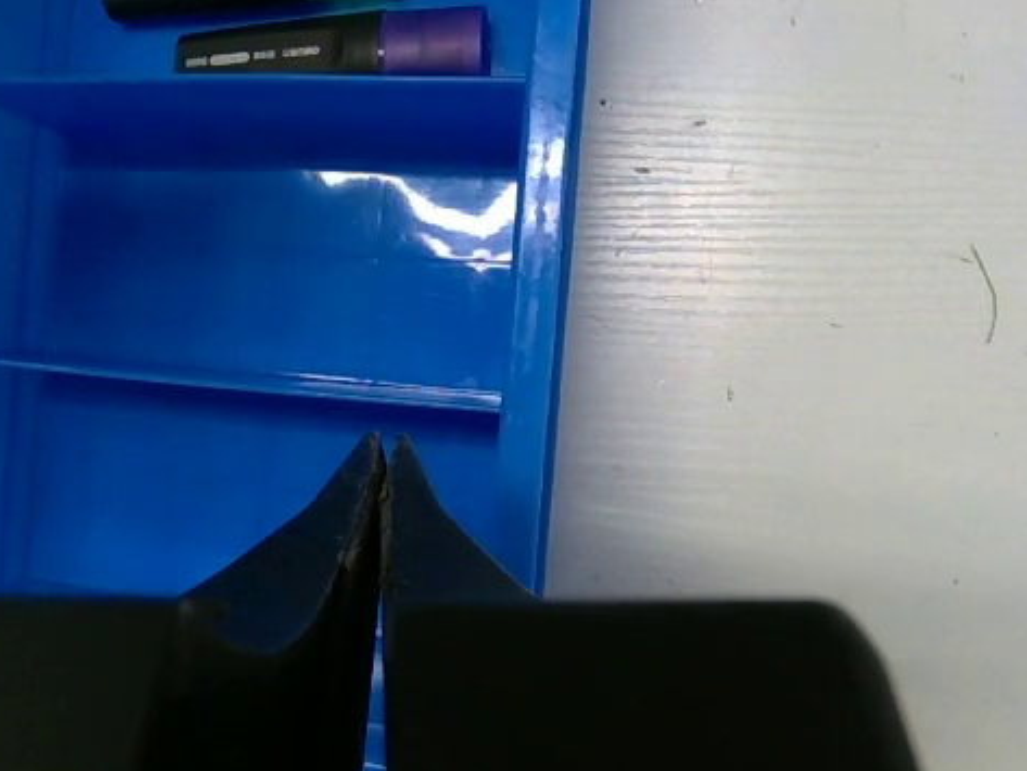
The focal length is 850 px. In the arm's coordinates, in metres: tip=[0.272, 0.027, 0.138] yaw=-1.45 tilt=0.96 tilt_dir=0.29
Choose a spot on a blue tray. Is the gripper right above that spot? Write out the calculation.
Blue tray: at (133, 292)
Where the gripper would land: (492, 433)
Error right in the image ≈ -0.126 m
Error up in the image ≈ 0.047 m
Image right, in the arm's axes = (cos(yaw), sin(yaw)) = (cos(-1.45), sin(-1.45)) = (0.121, -0.993)
Image up, in the arm's axes = (-sin(yaw), cos(yaw)) = (0.993, 0.121)
Move = error right * image right + error up * image up = -0.126 * (0.121, -0.993) + 0.047 * (0.993, 0.121) = (0.031, 0.131) m
New position = tip + move = (0.272, 0.027) + (0.031, 0.131) = (0.303, 0.158) m
Length of the move = sqrt(0.031^2 + 0.131^2) = 0.135 m
Lined up (within 0.02 m)? 0.135 >= 0.02, so no
